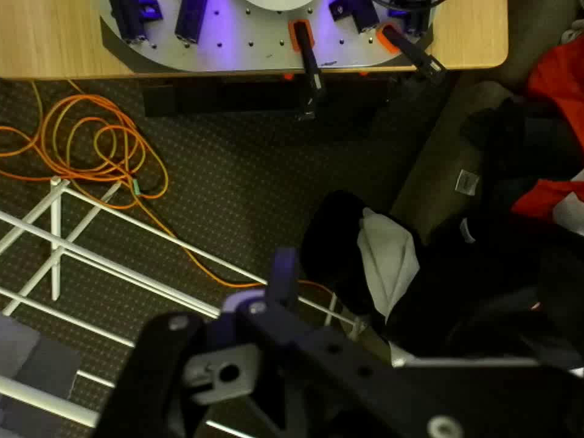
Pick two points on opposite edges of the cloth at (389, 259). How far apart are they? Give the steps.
Physical size ≈ 9.7 cm
Endpoints: (363, 266), (415, 253)
Size in pixels = sqrt((415 - 363)^2 + (266 - 253)^2) = 54 px
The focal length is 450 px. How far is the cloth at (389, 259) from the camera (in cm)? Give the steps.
Depth = focal length * physical size / size in pixels = 450 * 9.7 / 54 = 80.8 cm
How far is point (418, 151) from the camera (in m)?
1.378
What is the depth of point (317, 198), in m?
1.347
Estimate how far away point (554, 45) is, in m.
0.935
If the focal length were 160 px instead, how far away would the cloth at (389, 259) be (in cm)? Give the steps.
Depth = focal length * physical size / size in pixels = 160 * 9.7 / 54 = 28.7 cm
